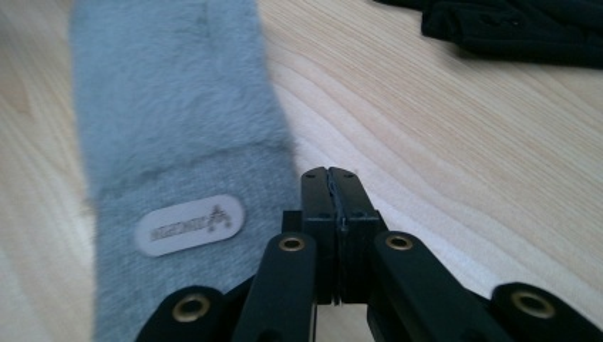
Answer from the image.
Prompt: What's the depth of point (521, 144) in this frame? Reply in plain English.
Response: Looking through the camera, point (521, 144) is about 158 millimeters away.

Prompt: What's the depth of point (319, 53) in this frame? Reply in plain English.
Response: Looking through the camera, point (319, 53) is about 189 millimeters away.

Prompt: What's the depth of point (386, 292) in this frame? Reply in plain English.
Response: Looking through the camera, point (386, 292) is about 67 millimeters away.

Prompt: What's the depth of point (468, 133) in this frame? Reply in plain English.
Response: Looking through the camera, point (468, 133) is about 161 millimeters away.

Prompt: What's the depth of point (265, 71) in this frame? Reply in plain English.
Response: Looking through the camera, point (265, 71) is about 172 millimeters away.

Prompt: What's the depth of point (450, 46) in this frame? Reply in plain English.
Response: Looking through the camera, point (450, 46) is about 190 millimeters away.

